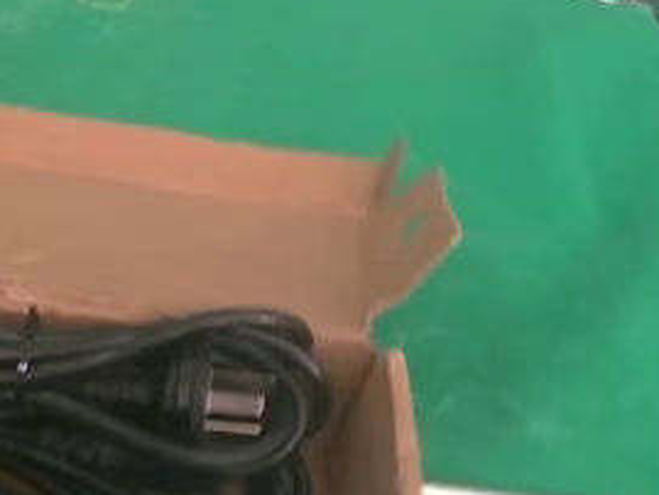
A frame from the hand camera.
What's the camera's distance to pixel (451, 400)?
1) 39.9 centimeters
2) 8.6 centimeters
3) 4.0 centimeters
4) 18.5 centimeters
1)
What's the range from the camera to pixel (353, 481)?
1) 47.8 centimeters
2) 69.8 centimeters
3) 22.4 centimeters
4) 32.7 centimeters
4)
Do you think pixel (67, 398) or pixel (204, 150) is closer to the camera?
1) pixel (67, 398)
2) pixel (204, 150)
1)
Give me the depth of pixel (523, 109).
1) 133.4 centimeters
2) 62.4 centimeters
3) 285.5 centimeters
2)
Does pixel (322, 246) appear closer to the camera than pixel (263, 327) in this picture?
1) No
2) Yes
1)
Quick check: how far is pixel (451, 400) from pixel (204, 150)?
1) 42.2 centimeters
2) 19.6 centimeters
2)
